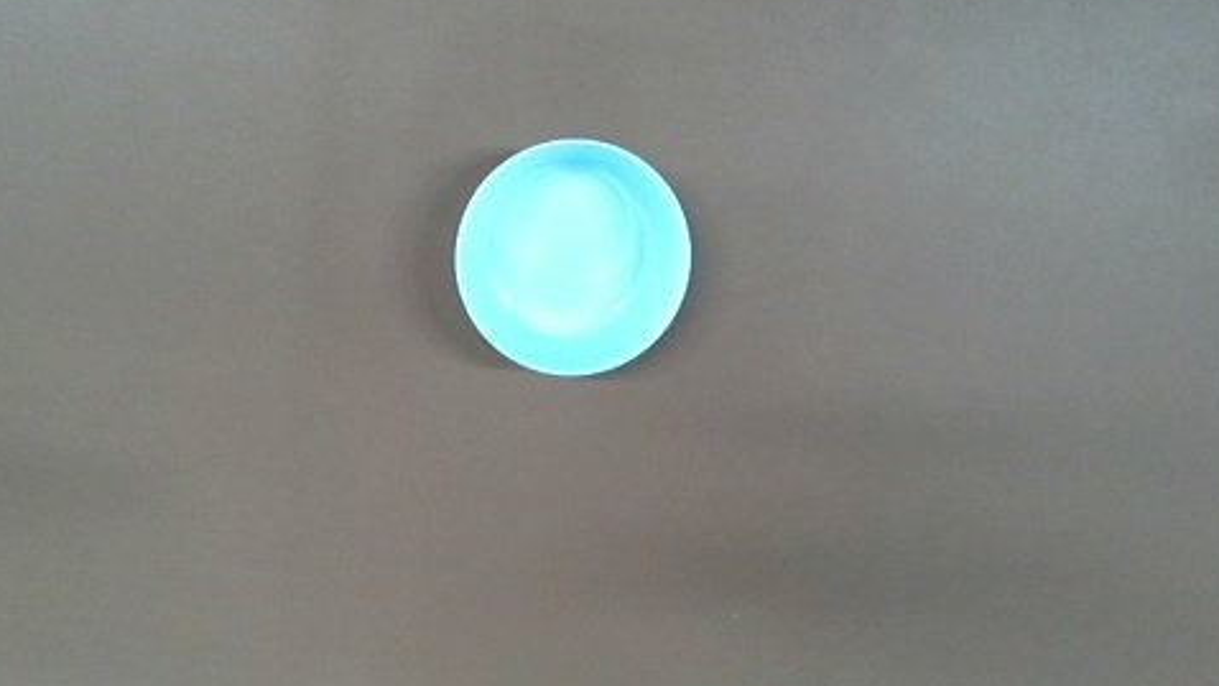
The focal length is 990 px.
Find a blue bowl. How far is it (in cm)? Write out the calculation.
Location: (572, 243)
Edges: (536, 370), (611, 145)
Size in the image = √((611 - 536)² + (370 - 145)²) = 237 px
Physical size ≈ 12.1 cm
Depth = focal length × physical size / size in the image = 990 × 12.1 / 237 = 50.5 cm
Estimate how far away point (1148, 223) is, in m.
0.545
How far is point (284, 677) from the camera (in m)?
0.601
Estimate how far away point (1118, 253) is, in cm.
55.0
